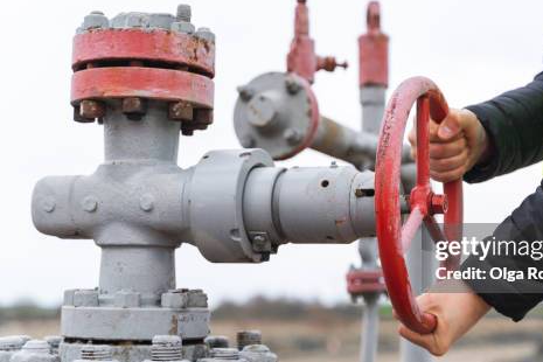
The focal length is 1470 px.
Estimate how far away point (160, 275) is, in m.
2.424
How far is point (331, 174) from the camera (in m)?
2.357
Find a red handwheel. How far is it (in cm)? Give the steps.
Location: (419, 196)
Endpoints: (410, 327), (415, 77)
Apparent span = √((415 - 410)² + (327 - 77)²) = 250 px
Real span ≈ 33.0 cm
Depth = focal length · real span / apparent span = 1470 · 33.0 / 250 = 194.0 cm
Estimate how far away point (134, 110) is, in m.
2.389
